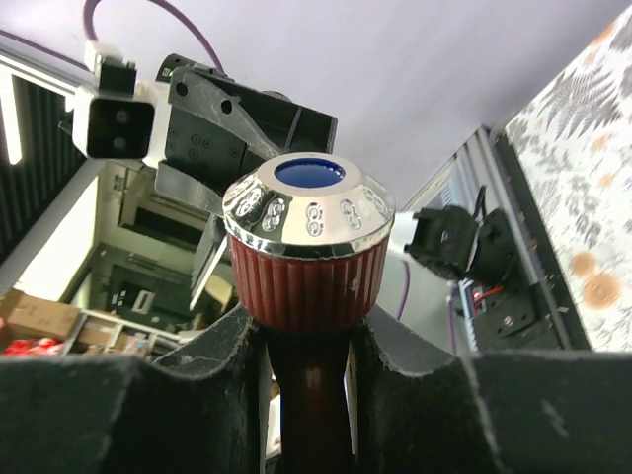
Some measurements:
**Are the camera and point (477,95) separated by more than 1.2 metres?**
Nope.

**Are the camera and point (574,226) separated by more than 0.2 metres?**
Yep.

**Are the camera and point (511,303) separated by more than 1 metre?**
Nope.

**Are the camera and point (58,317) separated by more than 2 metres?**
Yep.

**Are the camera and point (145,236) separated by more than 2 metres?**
Yep.

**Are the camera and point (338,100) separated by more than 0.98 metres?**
Nope.

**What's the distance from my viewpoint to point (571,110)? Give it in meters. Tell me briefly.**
The photo places point (571,110) at a depth of 0.541 metres.

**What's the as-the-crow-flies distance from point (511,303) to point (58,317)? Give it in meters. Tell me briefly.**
The straight-line distance between point (511,303) and point (58,317) is 3.451 metres.

